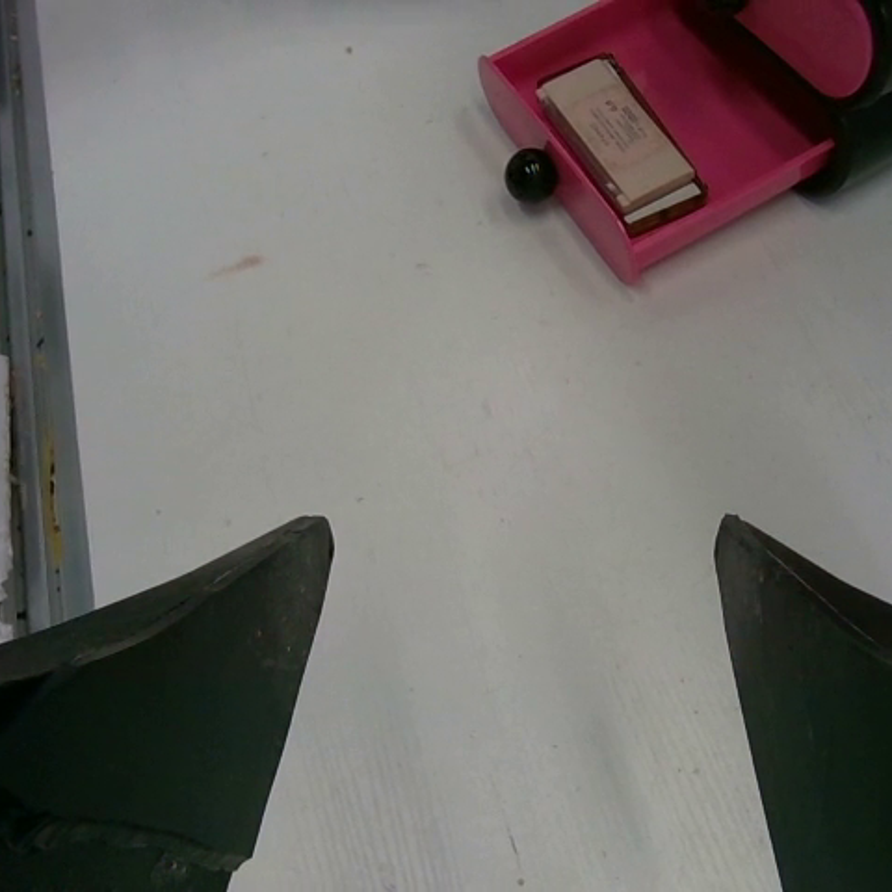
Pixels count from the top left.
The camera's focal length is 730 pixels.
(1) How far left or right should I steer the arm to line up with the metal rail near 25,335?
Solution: About 30.3 cm to the left, I think.
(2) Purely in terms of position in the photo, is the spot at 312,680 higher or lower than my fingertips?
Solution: In the photo, the spot at 312,680 appears lower than the fingertips.
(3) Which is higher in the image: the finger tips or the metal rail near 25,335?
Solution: In the image, the metal rail near 25,335 appears higher than the finger tips.
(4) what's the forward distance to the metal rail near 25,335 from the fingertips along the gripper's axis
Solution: Looks like 23.6 cm.
